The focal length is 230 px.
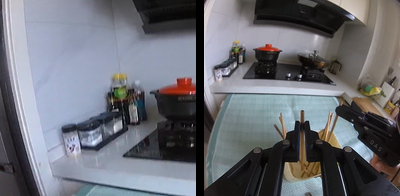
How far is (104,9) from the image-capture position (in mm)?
1108

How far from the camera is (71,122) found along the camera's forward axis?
88.9cm

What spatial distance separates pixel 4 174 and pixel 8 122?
0.944ft

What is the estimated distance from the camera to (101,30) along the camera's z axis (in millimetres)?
1093

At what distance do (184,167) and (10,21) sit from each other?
27.25 inches

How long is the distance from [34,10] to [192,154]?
0.72 meters

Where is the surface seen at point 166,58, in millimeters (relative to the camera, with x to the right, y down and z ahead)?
(313, -197, 1058)

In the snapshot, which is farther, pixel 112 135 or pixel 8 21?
pixel 112 135

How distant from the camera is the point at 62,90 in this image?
866mm

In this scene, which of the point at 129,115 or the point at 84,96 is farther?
the point at 129,115

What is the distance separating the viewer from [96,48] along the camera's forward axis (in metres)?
1.05

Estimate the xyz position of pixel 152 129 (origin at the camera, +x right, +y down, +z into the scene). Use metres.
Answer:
(0.231, 0.132, 0.944)

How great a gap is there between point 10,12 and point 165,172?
0.68 meters

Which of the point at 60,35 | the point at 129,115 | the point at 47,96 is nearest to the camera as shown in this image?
the point at 47,96

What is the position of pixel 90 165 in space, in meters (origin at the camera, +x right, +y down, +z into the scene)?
(-0.025, 0.207, 0.691)

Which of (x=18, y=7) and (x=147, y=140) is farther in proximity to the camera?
(x=147, y=140)

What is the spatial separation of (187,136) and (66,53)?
547mm

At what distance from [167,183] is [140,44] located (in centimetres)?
76.9

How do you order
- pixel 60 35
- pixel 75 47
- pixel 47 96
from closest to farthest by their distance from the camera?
1. pixel 47 96
2. pixel 60 35
3. pixel 75 47

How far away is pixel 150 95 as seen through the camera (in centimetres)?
112.7

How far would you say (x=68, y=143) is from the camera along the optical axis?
2.576ft

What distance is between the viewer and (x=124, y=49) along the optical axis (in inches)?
46.17

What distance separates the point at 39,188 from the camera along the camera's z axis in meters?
0.75
